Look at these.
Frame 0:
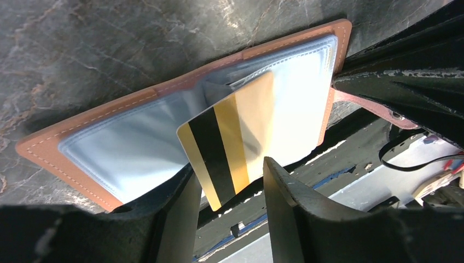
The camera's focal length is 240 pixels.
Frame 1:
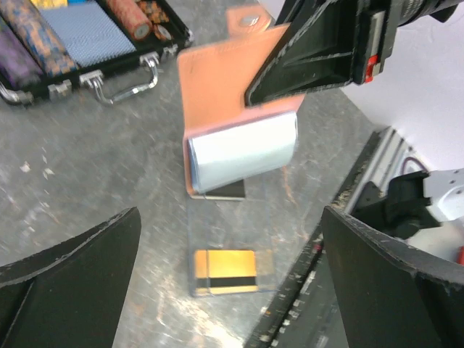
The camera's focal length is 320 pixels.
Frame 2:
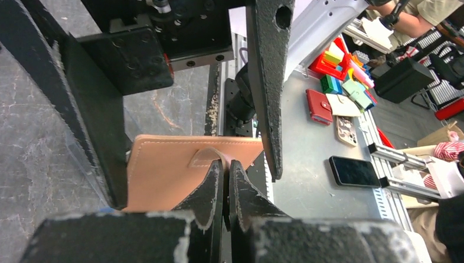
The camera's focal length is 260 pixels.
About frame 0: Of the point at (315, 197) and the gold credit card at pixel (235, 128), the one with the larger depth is the gold credit card at pixel (235, 128).
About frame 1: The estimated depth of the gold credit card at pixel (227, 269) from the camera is 16.5 inches.
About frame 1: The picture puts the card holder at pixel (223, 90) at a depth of 8.5 inches.
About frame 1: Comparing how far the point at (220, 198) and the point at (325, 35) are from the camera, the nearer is the point at (325, 35).
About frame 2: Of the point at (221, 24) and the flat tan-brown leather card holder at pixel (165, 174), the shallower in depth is the point at (221, 24).
